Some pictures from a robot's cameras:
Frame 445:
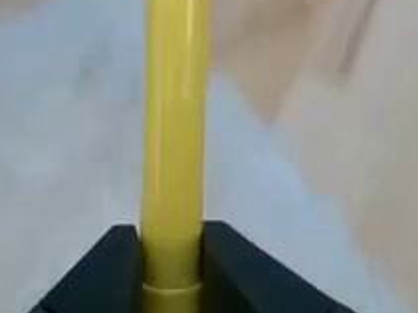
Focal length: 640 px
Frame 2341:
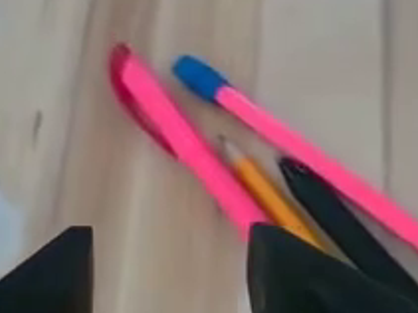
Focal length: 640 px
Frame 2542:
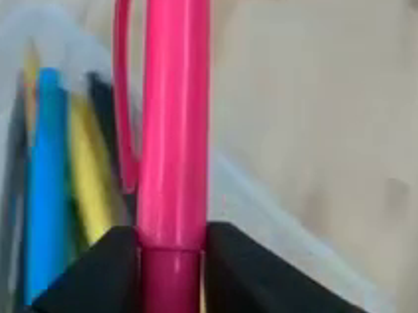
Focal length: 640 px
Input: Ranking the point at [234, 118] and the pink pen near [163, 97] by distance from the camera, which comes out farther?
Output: Probably the point at [234, 118].
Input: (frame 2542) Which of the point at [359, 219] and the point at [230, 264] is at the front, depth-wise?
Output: The nearer one is the point at [230, 264].
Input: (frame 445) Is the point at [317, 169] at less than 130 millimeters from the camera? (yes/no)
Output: No.
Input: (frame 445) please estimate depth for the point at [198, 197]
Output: The depth is 101 millimeters.
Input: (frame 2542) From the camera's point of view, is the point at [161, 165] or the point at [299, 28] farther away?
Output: I think the point at [299, 28].
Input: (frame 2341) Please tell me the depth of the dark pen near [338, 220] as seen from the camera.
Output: Looks like 205 millimeters.
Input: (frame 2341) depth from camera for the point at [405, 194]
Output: The depth is 209 millimeters.
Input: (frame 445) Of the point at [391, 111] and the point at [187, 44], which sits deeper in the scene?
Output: The point at [391, 111] is the farther one.
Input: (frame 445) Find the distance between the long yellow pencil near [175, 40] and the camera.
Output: Depth: 96 millimeters.
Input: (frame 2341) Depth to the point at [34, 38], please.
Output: About 288 millimeters.
